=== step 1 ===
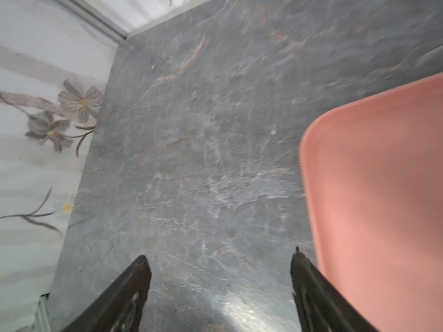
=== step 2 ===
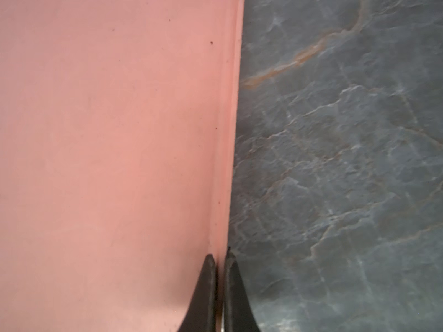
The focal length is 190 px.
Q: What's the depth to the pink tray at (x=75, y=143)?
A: The z-distance from the camera to the pink tray at (x=75, y=143) is 4.1 inches.
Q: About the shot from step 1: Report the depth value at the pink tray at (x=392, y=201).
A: In camera coordinates, the pink tray at (x=392, y=201) has a depth of 5.3 inches.
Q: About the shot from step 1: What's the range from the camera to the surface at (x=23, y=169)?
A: The depth of the surface at (x=23, y=169) is 17.9 inches.
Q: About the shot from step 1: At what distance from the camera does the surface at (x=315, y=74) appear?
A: Seen from the camera, the surface at (x=315, y=74) lies at a depth of 7.2 inches.
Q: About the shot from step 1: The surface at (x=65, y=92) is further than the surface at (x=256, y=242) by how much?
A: Seen from the camera, the surface at (x=65, y=92) lies further off than the surface at (x=256, y=242) by about 11.6 inches.
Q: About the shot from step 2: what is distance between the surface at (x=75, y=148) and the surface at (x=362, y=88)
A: The direct distance between the surface at (x=75, y=148) and the surface at (x=362, y=88) works out to 6.5 inches.
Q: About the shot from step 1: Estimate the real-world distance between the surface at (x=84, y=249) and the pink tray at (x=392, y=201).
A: The real-world distance between the surface at (x=84, y=249) and the pink tray at (x=392, y=201) is approximately 21.3 inches.
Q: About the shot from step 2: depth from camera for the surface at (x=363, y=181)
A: The range from the camera to the surface at (x=363, y=181) is 4.1 inches.
